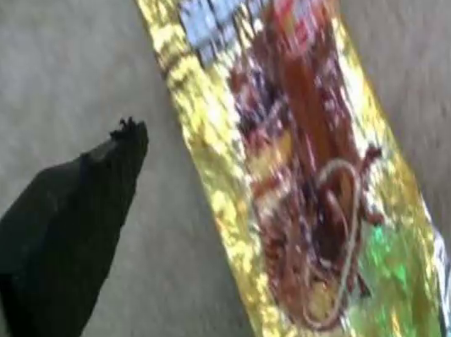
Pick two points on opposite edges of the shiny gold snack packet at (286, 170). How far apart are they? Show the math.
Real size: about 6.9 cm
Edges: (209, 200), (391, 131)
Size in the image = sqrt((391 - 209)^2 + (200 - 131)^2) = 195 px
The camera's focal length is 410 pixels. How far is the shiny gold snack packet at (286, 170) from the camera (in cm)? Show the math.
Distance from the camera = focal length * real size / size in the image = 410 * 6.9 / 195 = 14.5 cm
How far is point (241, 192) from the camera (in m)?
0.154
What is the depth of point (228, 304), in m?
0.153
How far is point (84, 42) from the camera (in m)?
0.172
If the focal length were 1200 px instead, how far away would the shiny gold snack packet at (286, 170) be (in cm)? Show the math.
Distance from the camera = focal length * real size / size in the image = 1200 * 6.9 / 195 = 42.5 cm
